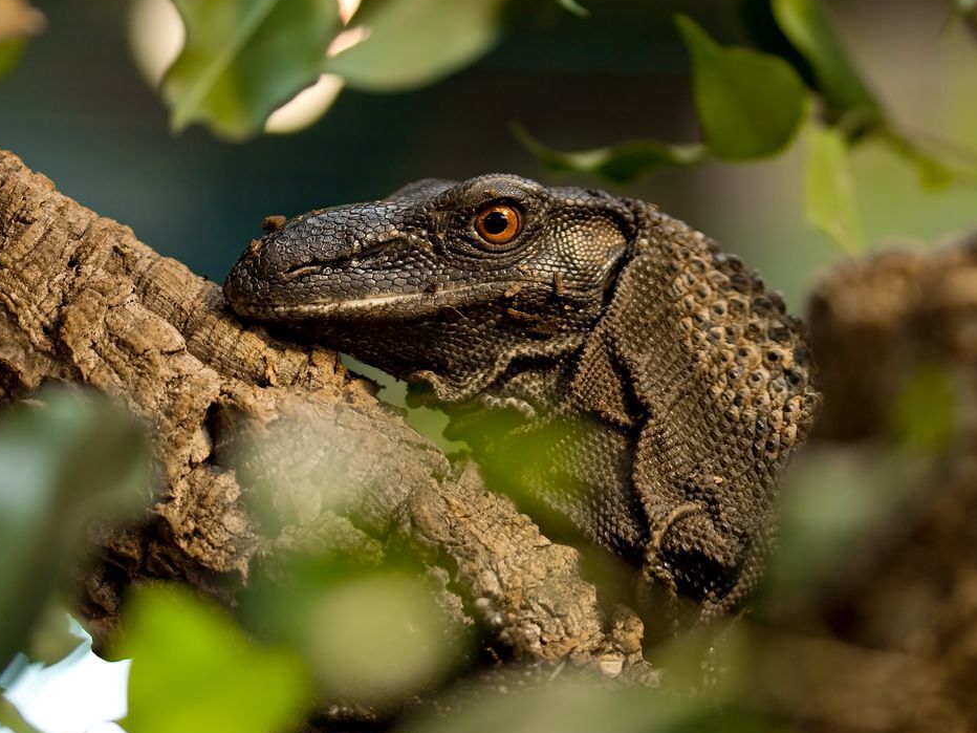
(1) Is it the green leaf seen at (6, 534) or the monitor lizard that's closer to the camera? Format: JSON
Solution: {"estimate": "green leaf"}
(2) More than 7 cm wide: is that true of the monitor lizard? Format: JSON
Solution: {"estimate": true}
